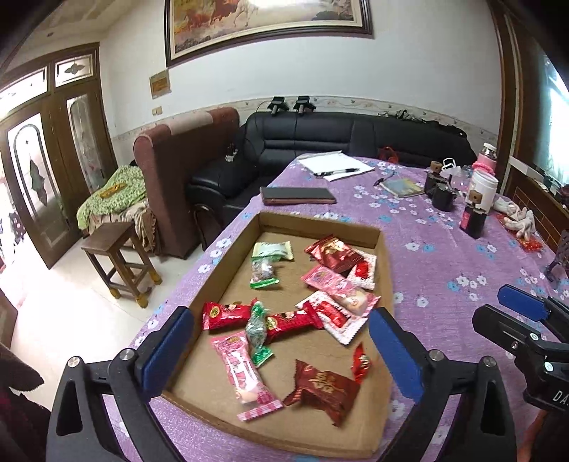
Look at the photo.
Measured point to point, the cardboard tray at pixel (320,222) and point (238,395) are 0.266 meters apart.
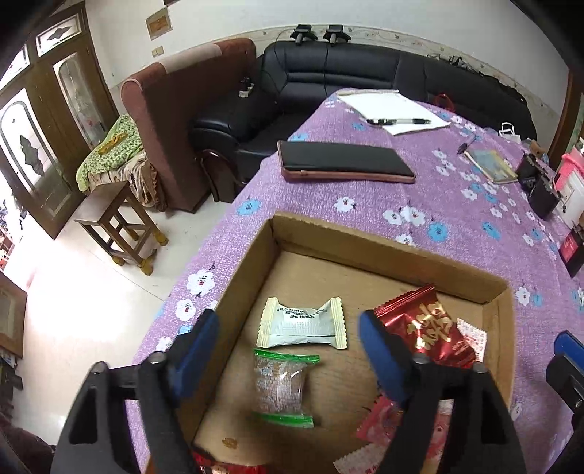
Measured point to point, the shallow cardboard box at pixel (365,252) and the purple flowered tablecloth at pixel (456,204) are 0.163 meters apart.
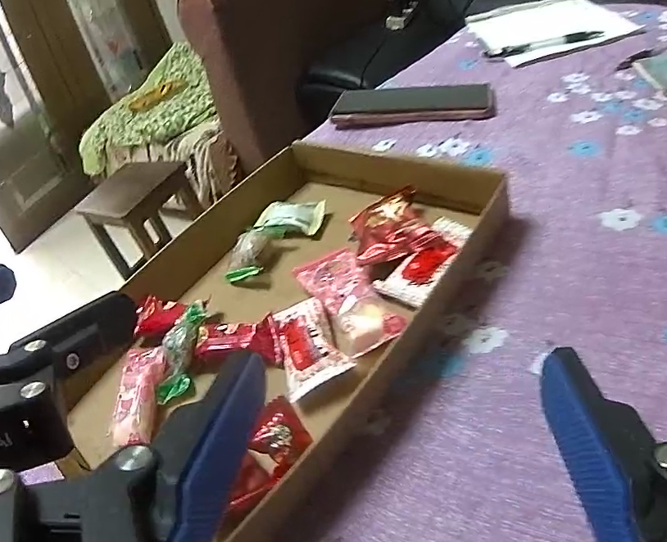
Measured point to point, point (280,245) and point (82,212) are 1.315 meters apart.
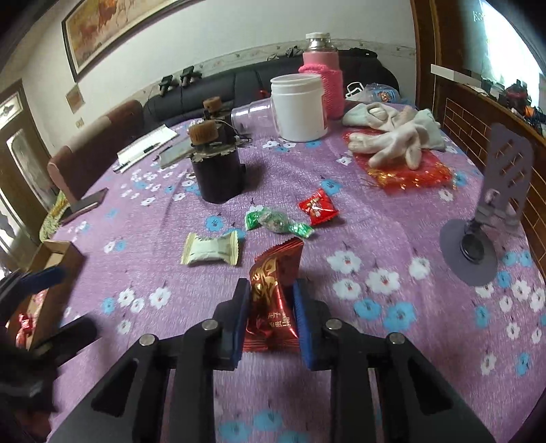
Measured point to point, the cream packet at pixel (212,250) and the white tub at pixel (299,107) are 0.241 meters apart.
